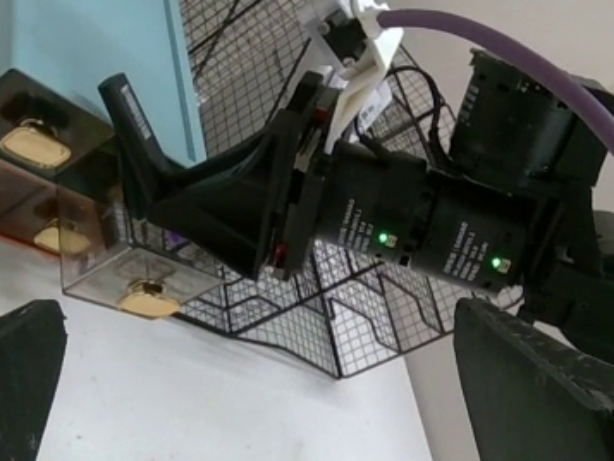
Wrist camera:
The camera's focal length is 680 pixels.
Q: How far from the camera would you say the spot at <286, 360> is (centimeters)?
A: The camera is 74.7 centimeters from the spot at <286, 360>.
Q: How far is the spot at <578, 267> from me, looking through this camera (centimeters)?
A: About 32.4 centimeters.
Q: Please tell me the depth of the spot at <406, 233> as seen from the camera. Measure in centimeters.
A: That's 33.8 centimeters.
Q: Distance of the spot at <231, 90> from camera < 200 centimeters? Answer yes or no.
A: yes
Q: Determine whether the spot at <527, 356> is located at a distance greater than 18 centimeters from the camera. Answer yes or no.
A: no
